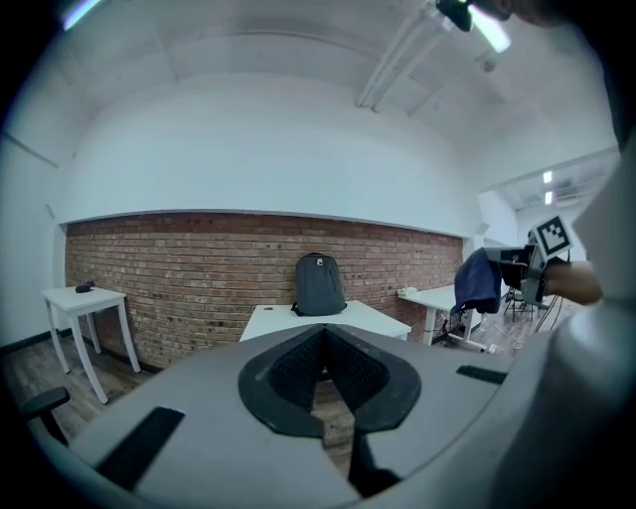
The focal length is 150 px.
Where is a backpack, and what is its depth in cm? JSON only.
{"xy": [319, 290], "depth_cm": 87.1}
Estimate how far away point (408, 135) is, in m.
1.284
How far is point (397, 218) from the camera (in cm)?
119.3
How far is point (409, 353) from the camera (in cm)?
6.2
